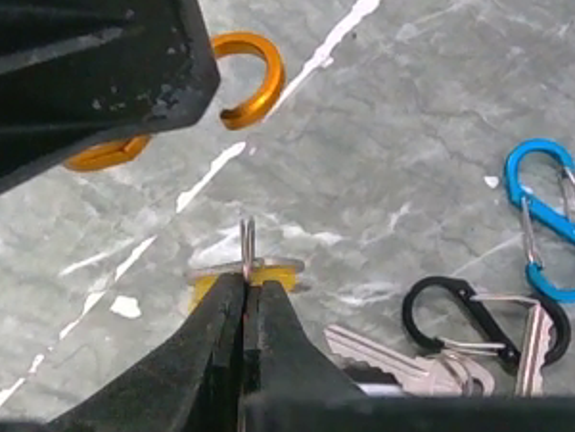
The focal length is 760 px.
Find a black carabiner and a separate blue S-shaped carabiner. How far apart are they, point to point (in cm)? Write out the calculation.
Black carabiner: pixel (459, 288), depth ≈ 22.9 cm
Separate blue S-shaped carabiner: pixel (535, 208), depth ≈ 23.3 cm
Gap across the image ≈ 3.5 cm
Depth gap = 23.3 - 22.9 = 0.4 cm
Total distance = √(gap across the image² + depth gap²) = √(3.5² + 0.4²) = 3.5 cm
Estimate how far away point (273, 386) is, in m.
0.089
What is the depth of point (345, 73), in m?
0.250
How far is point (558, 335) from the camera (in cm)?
22.8
